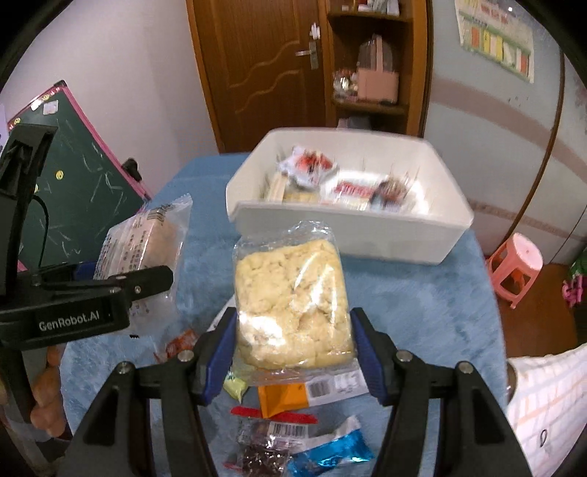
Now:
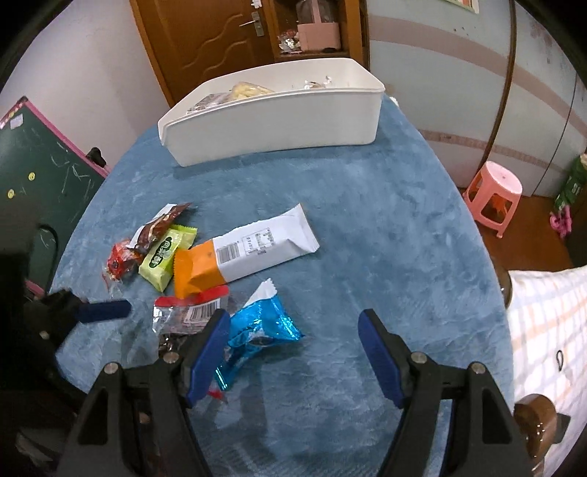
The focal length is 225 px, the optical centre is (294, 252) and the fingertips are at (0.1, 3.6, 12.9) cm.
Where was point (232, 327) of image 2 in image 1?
[323, 451]
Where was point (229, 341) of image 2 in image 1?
[320, 461]
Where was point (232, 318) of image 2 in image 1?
[322, 446]
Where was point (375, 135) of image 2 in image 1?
[445, 256]
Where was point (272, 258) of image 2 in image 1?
[355, 394]
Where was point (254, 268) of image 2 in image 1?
[337, 399]
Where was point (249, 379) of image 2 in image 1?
out of view
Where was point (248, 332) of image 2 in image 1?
[336, 457]
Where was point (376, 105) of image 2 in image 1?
[458, 236]
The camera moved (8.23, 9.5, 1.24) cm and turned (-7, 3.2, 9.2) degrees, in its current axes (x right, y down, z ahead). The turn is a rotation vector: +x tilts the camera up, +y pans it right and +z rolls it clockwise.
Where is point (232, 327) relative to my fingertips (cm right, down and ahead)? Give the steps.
Same point in image 1: (323, 451)
Lens distortion: too large to triangulate
Estimated depth ≈ 13.9 cm
Right of the camera ≈ -4.1 cm
Down from the camera ≈ 4.9 cm
Offset = (right, down, depth) - fingertips = (-4.1, 4.9, 13.9) - (0.1, 3.6, 12.9) = (-4.2, 1.3, 1.0) cm
Would closing now pinch that exact spot? maybe
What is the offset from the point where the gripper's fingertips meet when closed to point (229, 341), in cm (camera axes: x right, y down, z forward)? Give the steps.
Same point in image 1: (320, 461)
Lens distortion: too large to triangulate
Estimated depth ≈ 13.4 cm
Right of the camera ≈ -4.2 cm
Down from the camera ≈ 5.8 cm
Offset = (right, down, depth) - fingertips = (-4.2, 5.8, 13.4) - (0.1, 3.6, 12.9) = (-4.3, 2.2, 0.5) cm
Would closing now pinch that exact spot? no
